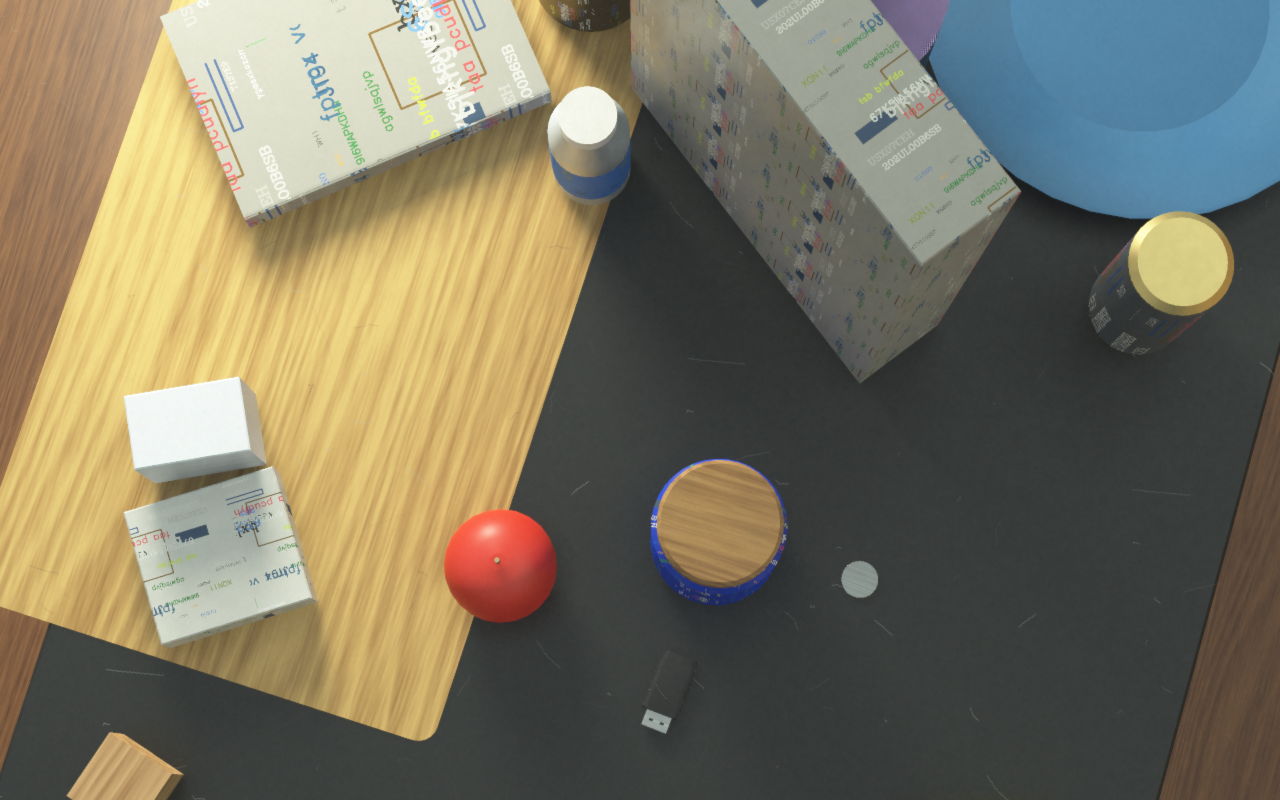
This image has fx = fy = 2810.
Distance of the spot at pixel (1206, 713) from the lens? In meters, please. Just the number.
2.18
What's the z-distance of the box at (220, 557) from the camera? In meters, please. Just the number.
1.49
Report the depth value at the book at (346, 86). In meters, please. Just the number.
1.53
Tell me if the bottle at (589, 146) is beyond 3 m from the camera. True or false?
False
